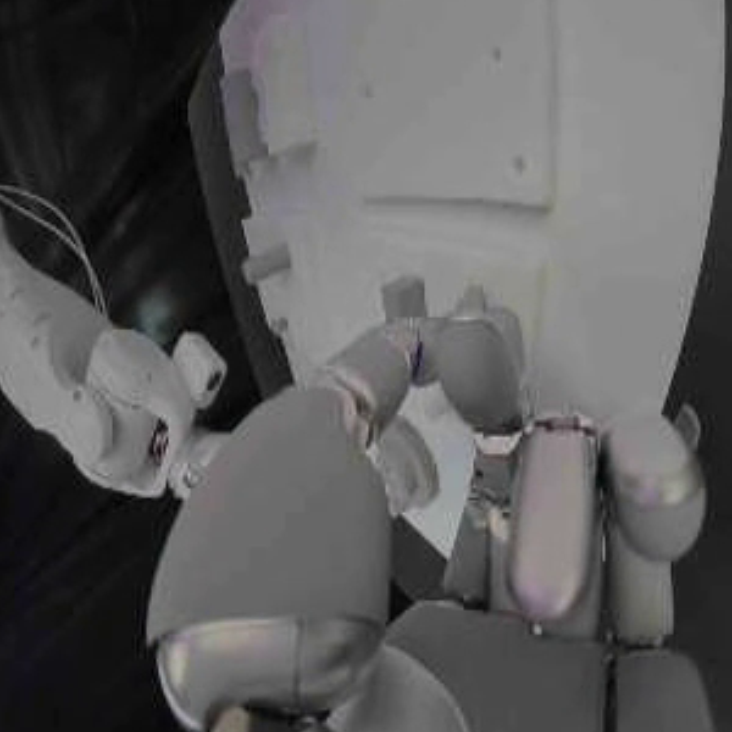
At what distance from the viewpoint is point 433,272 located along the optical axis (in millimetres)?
146

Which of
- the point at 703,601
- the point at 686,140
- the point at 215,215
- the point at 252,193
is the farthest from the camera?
the point at 215,215

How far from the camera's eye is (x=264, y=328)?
0.49 metres

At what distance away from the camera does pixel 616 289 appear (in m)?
0.09

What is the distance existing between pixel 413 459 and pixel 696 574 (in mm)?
173

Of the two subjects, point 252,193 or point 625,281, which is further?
point 252,193

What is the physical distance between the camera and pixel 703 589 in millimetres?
81

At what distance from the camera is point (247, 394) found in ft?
4.74

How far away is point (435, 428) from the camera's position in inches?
7.89

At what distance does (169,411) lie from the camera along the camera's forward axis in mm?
271

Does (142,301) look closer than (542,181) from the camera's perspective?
No

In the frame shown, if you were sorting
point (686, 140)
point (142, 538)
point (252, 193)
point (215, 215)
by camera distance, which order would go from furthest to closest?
point (142, 538), point (215, 215), point (252, 193), point (686, 140)

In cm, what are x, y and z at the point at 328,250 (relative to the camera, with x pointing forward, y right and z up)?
(22.9, -2.7, 6.4)

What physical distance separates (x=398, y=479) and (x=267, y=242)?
0.682 feet

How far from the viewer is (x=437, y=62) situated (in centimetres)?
10.8

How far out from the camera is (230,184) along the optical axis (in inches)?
16.12

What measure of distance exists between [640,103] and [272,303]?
1.062 feet

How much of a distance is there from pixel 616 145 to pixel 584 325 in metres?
0.05

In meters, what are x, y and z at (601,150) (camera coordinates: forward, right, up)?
(0.080, 0.070, 0.058)

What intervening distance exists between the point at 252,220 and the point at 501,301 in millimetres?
281

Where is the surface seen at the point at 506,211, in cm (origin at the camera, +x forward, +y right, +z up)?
(11.5, 5.1, 4.9)

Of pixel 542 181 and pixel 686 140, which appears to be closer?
pixel 686 140

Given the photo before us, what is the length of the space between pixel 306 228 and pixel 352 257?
0.05m
